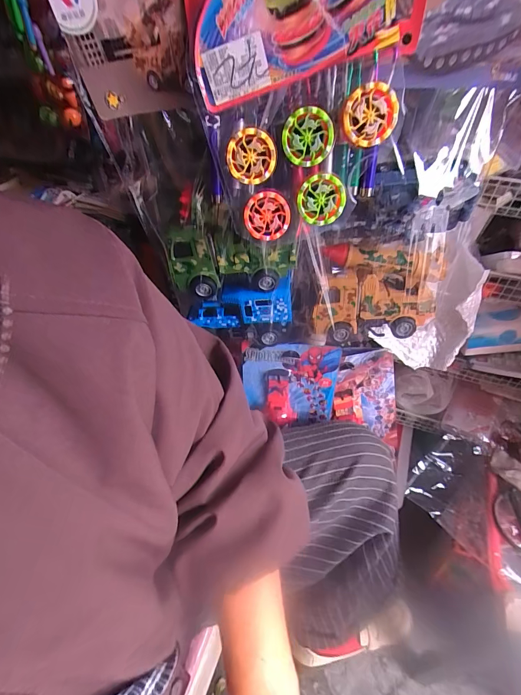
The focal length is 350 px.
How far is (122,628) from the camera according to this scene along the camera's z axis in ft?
0.55

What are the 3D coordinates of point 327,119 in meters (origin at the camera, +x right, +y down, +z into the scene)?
(0.052, -0.177, 0.271)

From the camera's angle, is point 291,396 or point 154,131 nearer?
point 154,131

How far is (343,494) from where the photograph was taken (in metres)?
0.42

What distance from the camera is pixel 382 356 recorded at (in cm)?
50.7

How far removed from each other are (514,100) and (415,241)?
0.433 feet

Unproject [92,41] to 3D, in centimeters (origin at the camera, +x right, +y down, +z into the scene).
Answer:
(-12.9, -23.5, 26.7)

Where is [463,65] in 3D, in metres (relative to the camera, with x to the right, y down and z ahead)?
(0.167, -0.232, 0.286)

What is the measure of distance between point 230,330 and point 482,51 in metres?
0.35

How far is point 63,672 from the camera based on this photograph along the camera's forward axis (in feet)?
0.47

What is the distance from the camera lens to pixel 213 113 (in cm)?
28.7

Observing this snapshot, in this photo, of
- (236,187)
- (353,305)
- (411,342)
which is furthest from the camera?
(411,342)

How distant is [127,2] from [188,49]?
48 mm

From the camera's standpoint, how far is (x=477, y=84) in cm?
29.2

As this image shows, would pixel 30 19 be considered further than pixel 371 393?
Yes

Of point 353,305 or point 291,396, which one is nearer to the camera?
point 353,305

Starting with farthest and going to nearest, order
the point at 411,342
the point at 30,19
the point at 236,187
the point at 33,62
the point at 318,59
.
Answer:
the point at 33,62 > the point at 30,19 > the point at 411,342 > the point at 236,187 > the point at 318,59

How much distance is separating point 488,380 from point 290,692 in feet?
1.74

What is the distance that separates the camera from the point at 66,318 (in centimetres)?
15.5

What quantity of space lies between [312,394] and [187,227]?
0.30 m

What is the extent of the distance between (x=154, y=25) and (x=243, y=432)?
32.2 cm

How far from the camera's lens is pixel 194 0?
0.25 meters

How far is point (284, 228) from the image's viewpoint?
322 mm
